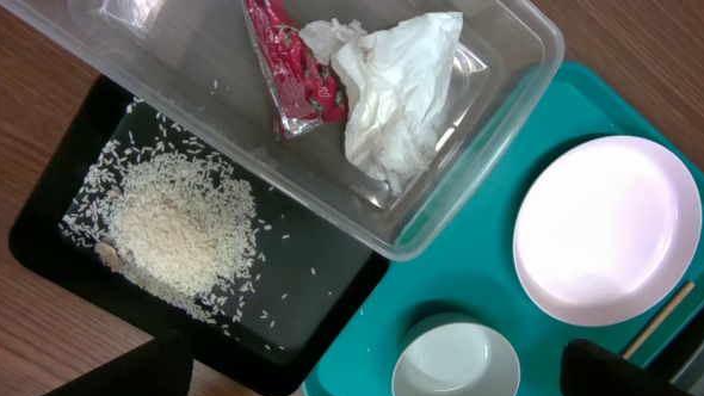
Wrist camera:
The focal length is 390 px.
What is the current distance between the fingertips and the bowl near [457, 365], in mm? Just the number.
345
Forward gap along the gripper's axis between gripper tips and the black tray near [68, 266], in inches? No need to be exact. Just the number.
9
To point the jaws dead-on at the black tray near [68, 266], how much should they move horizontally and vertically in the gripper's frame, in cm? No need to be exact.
28 left; 12 down
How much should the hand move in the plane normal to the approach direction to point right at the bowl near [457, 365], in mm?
83 right; 247 down
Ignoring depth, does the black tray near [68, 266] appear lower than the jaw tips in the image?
no
